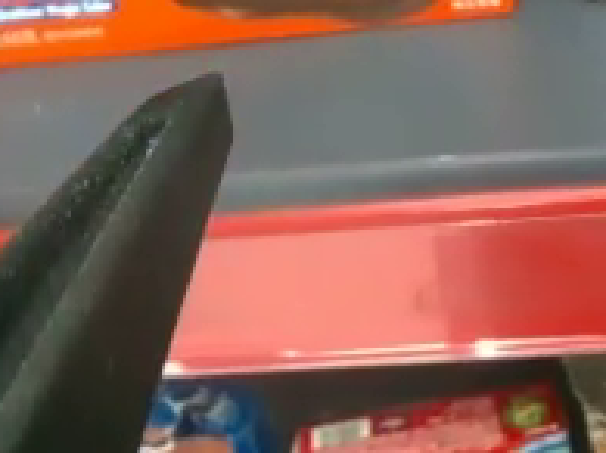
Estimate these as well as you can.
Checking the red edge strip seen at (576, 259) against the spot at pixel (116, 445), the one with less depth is the spot at pixel (116, 445).
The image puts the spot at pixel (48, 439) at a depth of 9cm.
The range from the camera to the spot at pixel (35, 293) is 10cm.
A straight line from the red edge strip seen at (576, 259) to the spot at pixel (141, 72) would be 13cm long.
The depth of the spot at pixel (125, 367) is 10cm.
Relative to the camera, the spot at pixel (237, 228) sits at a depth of 24cm.
